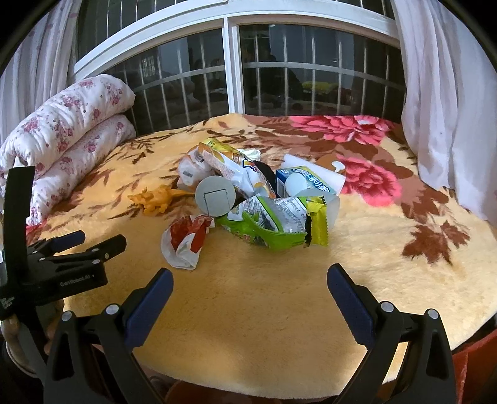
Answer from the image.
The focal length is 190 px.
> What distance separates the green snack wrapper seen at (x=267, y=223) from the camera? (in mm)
The estimated depth of the green snack wrapper seen at (x=267, y=223) from the camera is 165 mm.
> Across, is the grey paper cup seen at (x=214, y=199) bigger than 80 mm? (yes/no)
No.
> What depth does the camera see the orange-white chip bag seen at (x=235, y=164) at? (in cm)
The depth of the orange-white chip bag seen at (x=235, y=164) is 23.9 cm.
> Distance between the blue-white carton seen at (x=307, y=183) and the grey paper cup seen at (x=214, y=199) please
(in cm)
The segment joining the blue-white carton seen at (x=307, y=183) and the grey paper cup seen at (x=214, y=199) has a length of 12.6 cm.
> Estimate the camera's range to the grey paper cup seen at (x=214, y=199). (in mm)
Relative to the camera, the grey paper cup seen at (x=214, y=199) sits at a depth of 223 mm.
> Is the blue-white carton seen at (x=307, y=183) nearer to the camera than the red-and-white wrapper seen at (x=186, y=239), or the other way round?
Between the red-and-white wrapper seen at (x=186, y=239) and the blue-white carton seen at (x=307, y=183), the one that comes first in depth is the red-and-white wrapper.
